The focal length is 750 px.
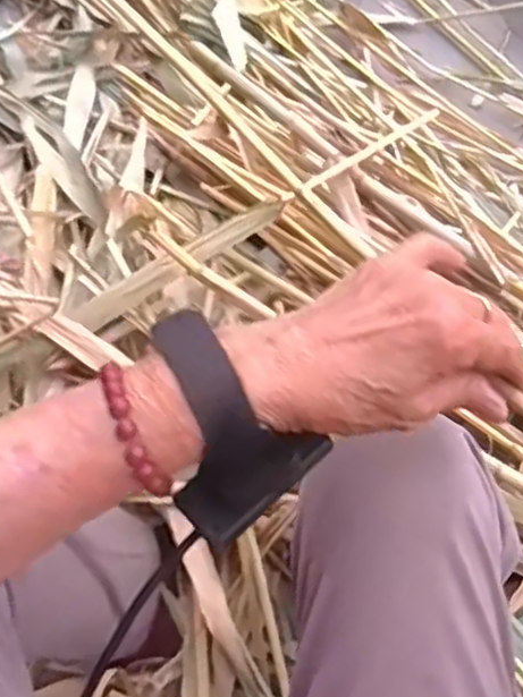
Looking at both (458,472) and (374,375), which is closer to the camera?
(374,375)

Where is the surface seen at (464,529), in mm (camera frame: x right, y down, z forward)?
(105, 94, 374)

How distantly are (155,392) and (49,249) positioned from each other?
0.584m

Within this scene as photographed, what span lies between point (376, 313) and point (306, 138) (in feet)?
1.584

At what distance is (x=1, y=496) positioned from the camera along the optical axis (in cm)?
27.9

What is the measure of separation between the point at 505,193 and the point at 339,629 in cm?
67.7

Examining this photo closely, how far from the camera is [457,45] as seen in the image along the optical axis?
1069 millimetres

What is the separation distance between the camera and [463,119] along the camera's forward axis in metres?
1.004

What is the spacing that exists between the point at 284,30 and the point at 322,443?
34.42 inches

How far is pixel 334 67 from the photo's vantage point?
41.33 inches

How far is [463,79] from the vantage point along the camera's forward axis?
1.045 metres

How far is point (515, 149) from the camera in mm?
978

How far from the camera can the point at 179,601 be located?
0.712 metres

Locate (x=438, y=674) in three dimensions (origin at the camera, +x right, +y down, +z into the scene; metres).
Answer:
(0.086, 0.157, 0.350)

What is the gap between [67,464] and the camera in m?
0.283

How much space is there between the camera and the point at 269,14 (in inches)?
41.31

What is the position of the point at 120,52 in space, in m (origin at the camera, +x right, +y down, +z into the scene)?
(-0.188, -0.408, 1.073)

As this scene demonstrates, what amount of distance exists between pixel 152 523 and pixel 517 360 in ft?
1.520

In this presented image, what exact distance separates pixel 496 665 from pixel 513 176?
731mm
